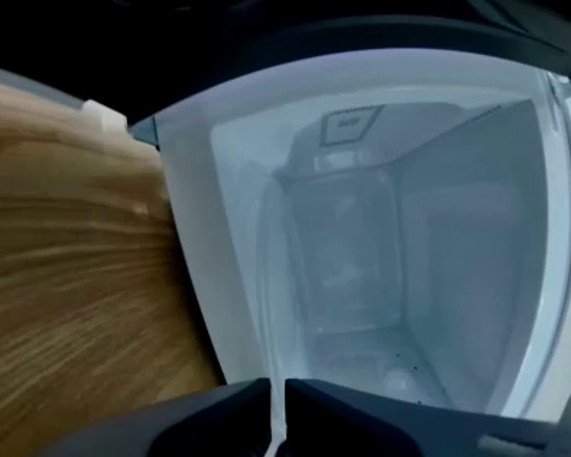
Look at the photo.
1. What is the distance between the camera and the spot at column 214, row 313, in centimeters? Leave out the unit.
9.8
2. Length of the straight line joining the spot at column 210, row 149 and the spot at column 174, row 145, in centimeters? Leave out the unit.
1.9
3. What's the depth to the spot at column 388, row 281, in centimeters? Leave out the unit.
31.0
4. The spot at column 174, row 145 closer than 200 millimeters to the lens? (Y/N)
Y
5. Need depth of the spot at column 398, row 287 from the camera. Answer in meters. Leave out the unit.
0.307
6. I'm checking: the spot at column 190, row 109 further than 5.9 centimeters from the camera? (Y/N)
Y
